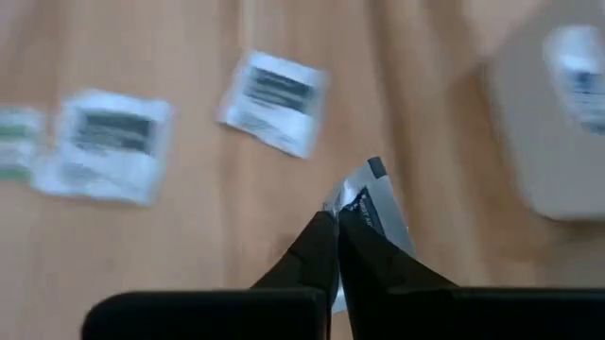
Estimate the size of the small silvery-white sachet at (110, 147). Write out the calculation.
Actual size: about 5.2 cm
Edges: (57, 139), (165, 156)
Size in pixels = sqrt((165 - 57)^2 + (156 - 139)^2) = 109 px
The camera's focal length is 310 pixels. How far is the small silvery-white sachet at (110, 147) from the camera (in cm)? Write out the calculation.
Distance from the camera = focal length * actual size / size in pixels = 310 * 5.2 / 109 = 14.8 cm
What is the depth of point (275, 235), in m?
0.158
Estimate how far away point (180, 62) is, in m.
0.177
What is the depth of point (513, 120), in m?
0.194
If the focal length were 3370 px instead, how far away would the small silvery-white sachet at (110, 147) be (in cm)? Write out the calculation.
Distance from the camera = focal length * actual size / size in pixels = 3370 * 5.2 / 109 = 160.8 cm
